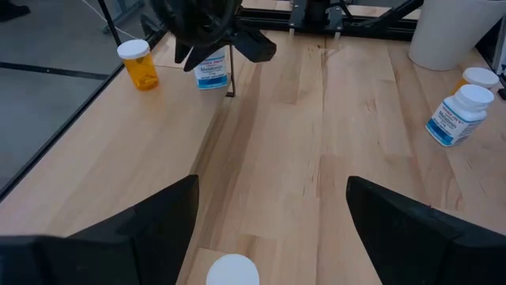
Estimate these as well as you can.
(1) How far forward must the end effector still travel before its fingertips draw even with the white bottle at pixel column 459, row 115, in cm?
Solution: 24.9 centimetres
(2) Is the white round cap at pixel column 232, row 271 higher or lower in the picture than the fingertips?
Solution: Lower
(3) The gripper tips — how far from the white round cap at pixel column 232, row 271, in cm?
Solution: 14.6 centimetres
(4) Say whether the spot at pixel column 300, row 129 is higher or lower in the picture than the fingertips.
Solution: Higher
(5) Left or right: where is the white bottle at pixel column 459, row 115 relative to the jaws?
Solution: Right
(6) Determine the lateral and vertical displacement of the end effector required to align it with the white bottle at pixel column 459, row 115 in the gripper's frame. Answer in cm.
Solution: 27.4 centimetres right, 2.6 centimetres down
